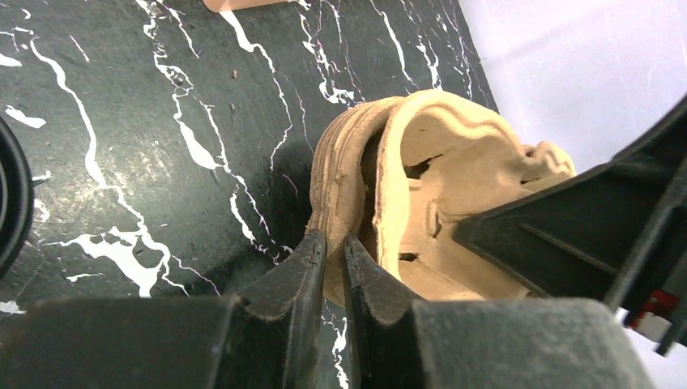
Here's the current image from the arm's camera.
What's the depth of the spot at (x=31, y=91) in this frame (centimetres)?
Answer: ~13.2 cm
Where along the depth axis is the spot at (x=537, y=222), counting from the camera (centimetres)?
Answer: ~16.0 cm
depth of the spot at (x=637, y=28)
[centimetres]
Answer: ~33.8 cm
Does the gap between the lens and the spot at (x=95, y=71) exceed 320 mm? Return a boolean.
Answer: False
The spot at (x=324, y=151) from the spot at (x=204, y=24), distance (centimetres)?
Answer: ~9.9 cm
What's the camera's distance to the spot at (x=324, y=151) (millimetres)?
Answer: ~154 mm
